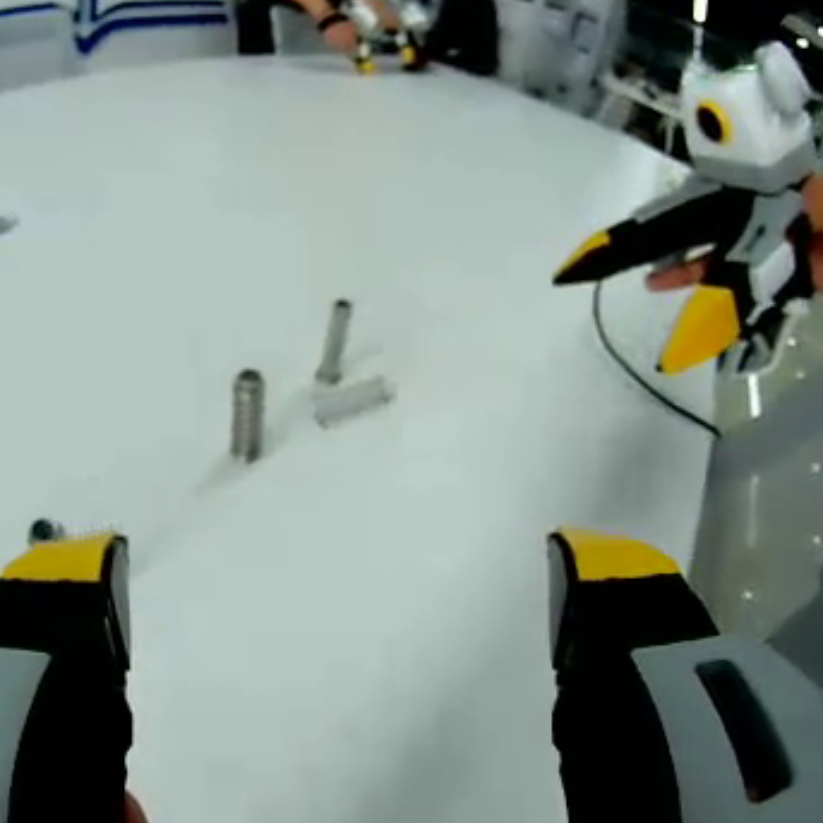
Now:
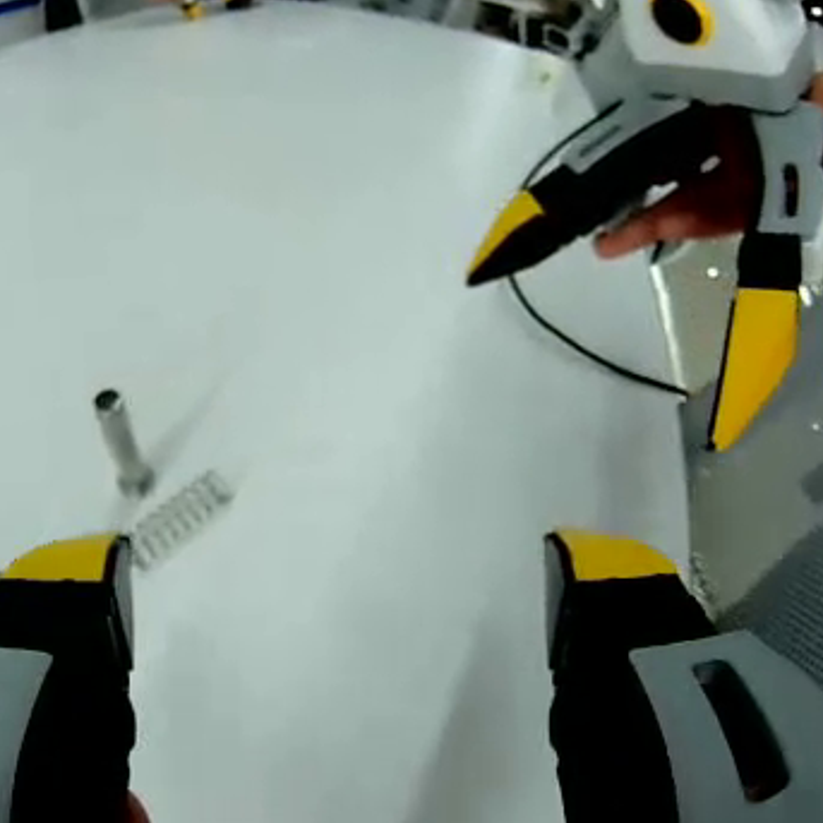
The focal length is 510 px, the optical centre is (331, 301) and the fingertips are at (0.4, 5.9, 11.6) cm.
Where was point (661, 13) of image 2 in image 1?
[701, 119]
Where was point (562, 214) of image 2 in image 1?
[622, 248]
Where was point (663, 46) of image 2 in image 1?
[703, 143]
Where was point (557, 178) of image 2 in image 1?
[626, 225]
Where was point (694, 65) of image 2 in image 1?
[719, 157]
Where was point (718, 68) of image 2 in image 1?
[731, 159]
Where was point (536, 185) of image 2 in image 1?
[611, 228]
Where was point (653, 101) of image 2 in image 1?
[700, 183]
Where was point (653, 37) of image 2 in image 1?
[698, 136]
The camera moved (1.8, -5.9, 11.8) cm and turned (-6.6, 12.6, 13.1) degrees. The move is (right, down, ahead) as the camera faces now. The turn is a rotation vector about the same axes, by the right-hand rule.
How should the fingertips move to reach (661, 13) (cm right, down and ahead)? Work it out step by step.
Same point in image 1: (701, 119)
Lens distortion: too large to triangulate
Depth ≈ 13.3 cm
Right of the camera ≈ 11.9 cm
Down from the camera ≈ -10.4 cm
Offset = (right, down, depth) - fingertips = (11.9, -10.4, 13.3) - (0.4, 5.9, 11.6) = (11.5, -16.3, 1.7) cm
Would closing now pinch that exact spot? no
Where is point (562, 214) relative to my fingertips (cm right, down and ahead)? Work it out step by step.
Same point in image 1: (622, 248)
Lens distortion: too large to triangulate
Depth ≈ 19.9 cm
Right of the camera ≈ 9.8 cm
Down from the camera ≈ -3.7 cm
Offset = (right, down, depth) - fingertips = (9.8, -3.7, 19.9) - (0.4, 5.9, 11.6) = (9.4, -9.6, 8.3) cm
Would closing now pinch that exact spot? no
